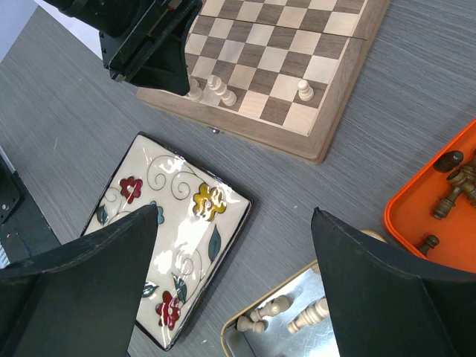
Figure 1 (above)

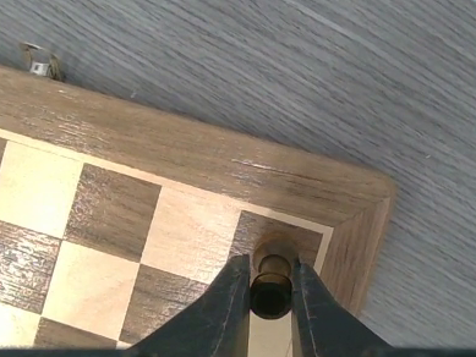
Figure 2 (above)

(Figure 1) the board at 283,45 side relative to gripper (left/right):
Right
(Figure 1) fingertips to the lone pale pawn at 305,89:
20.7 cm
